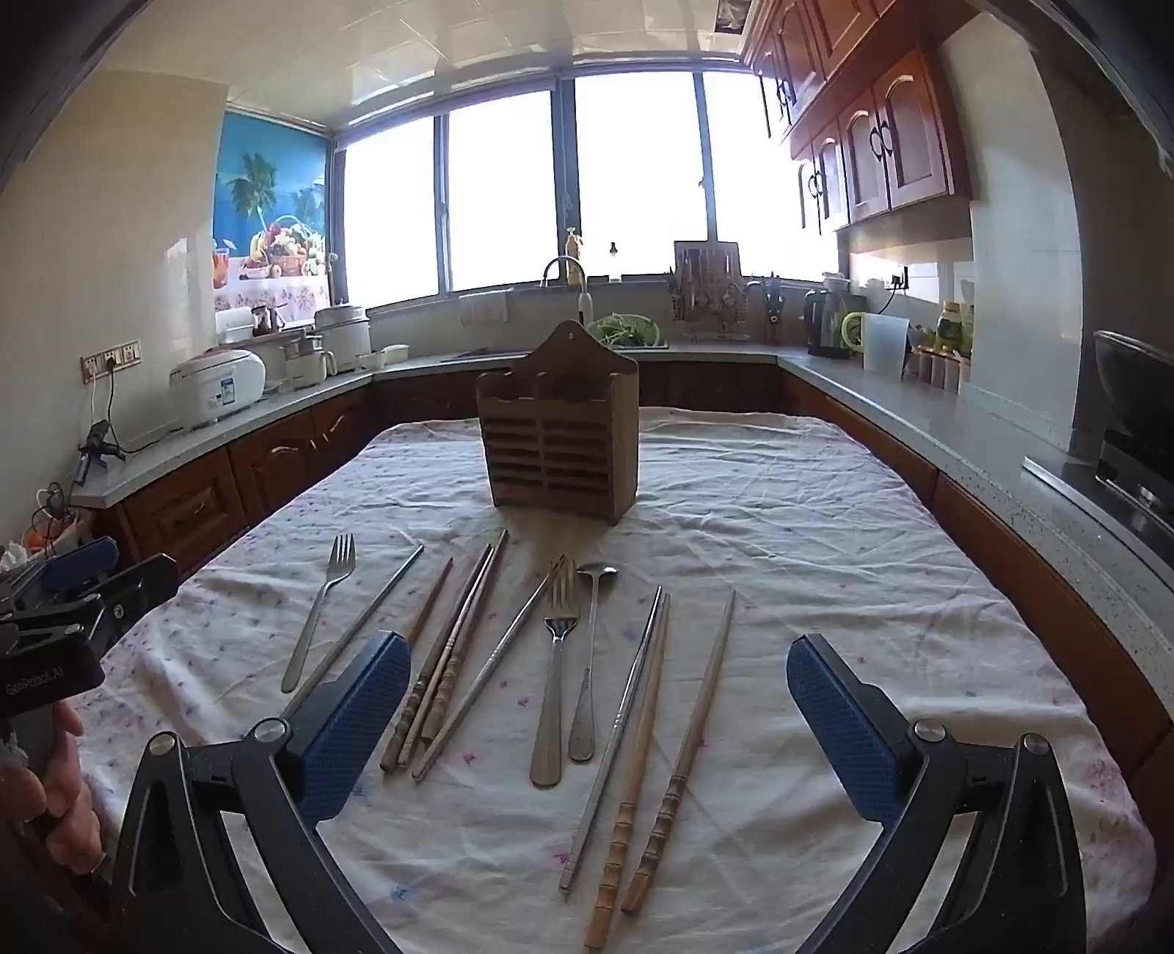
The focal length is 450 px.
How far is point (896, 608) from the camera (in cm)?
27.0
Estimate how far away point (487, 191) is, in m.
1.830
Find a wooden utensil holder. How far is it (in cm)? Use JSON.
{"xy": [560, 419], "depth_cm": 40.5}
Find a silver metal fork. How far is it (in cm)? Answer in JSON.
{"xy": [340, 568], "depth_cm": 36.3}
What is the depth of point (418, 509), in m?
0.472
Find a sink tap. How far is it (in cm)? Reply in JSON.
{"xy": [585, 299], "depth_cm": 169.9}
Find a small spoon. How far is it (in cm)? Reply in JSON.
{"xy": [580, 746], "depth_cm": 20.4}
